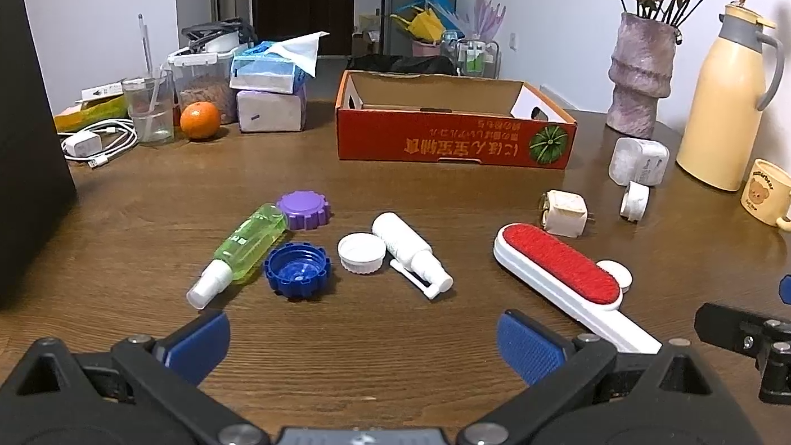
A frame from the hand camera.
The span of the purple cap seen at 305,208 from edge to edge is 0.05m.
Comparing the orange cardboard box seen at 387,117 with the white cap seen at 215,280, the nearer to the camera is the white cap.
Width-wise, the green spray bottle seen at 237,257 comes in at 0.03m.
